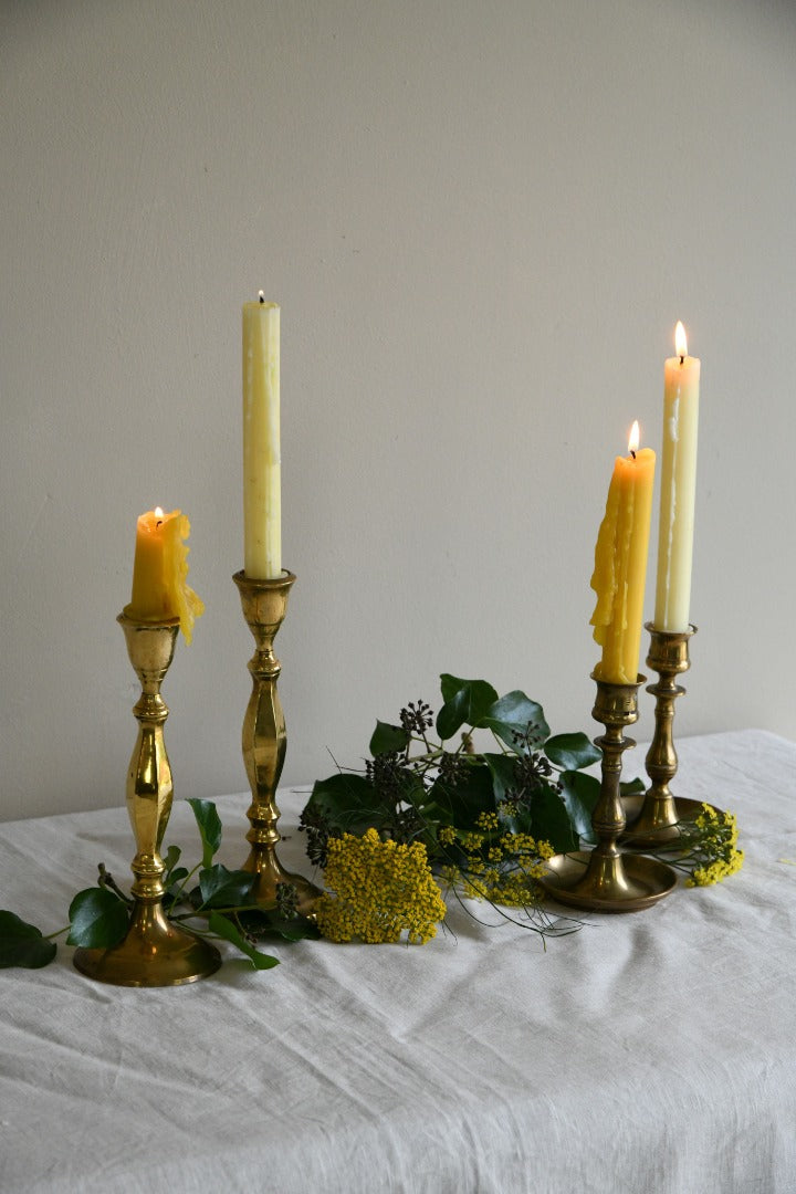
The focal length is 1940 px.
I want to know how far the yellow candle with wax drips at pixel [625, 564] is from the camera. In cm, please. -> From where the picture was taken, the yellow candle with wax drips at pixel [625, 564] is about 119.2 cm away.
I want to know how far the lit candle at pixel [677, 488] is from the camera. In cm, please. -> From where the picture was taken, the lit candle at pixel [677, 488] is about 128.6 cm away.
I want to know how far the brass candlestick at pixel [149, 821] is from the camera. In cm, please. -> From where the picture was taken, the brass candlestick at pixel [149, 821] is about 111.2 cm away.
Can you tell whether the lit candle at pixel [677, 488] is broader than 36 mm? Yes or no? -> No.
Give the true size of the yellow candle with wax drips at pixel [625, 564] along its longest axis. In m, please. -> Physically, the yellow candle with wax drips at pixel [625, 564] is about 0.161 m in length.
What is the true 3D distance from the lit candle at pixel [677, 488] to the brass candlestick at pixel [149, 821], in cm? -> From the lit candle at pixel [677, 488] to the brass candlestick at pixel [149, 821] it is 42.2 cm.
